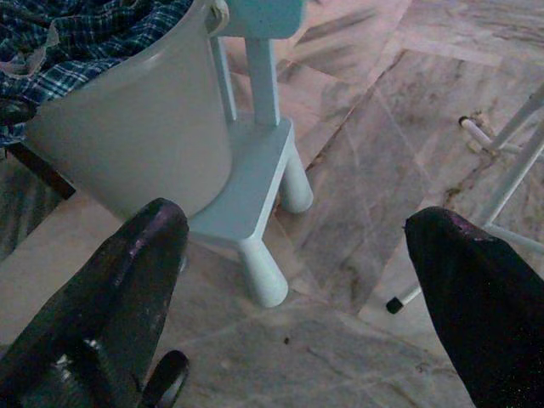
Which sits further from the lens, the point at (348, 223) or the point at (316, 56)?

the point at (316, 56)

what is distance of the point at (491, 83) to the camera
In centimeters, please.

103.5 cm

I need to know: is the point at (131, 292) over 3 cm from the camera? True or false?

true

